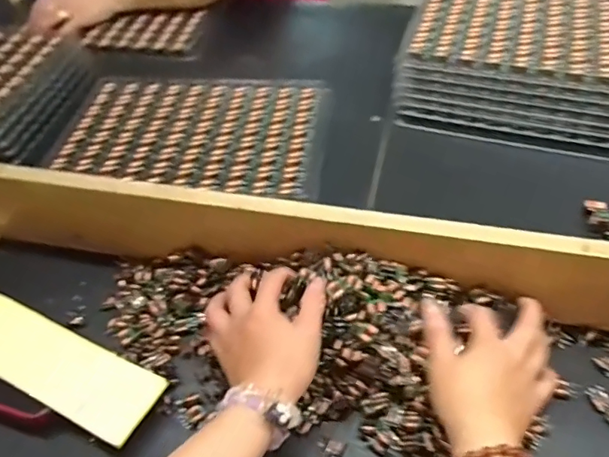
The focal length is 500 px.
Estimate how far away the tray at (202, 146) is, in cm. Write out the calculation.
Edges: (76, 121), (314, 143)
Actual span ≈ 31.6 cm
Span in pixels = √((314 − 76)² + (143 − 121)²) = 239 px
Depth = focal length × actual span ÷ span in pixels = 500 × 31.6 ÷ 239 = 66.1 cm
